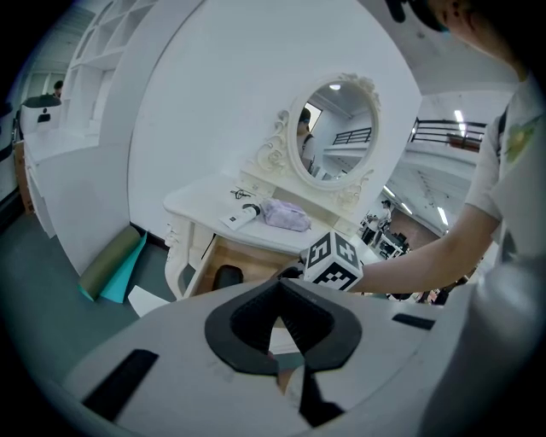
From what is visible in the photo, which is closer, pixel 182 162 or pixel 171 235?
pixel 171 235

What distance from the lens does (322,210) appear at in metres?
0.652

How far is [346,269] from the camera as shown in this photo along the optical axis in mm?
153

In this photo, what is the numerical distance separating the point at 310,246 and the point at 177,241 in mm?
376

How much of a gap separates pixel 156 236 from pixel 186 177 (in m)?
0.584

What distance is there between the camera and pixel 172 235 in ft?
1.059

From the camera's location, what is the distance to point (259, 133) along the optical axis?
0.576 m

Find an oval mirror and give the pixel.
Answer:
(333, 130)

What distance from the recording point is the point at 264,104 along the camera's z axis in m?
0.511

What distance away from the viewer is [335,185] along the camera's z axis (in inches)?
26.47

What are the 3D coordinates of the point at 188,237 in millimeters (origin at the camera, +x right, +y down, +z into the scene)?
(-255, 61, 340)

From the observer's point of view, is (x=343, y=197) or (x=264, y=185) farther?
(x=343, y=197)

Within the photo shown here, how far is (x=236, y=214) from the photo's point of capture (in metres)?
0.321

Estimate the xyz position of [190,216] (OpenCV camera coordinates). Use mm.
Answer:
(-203, -3, 280)

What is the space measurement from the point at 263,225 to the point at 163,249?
1.028 meters

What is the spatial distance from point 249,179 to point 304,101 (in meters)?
0.468

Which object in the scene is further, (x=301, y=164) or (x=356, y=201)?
(x=356, y=201)

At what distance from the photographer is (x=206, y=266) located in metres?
0.291
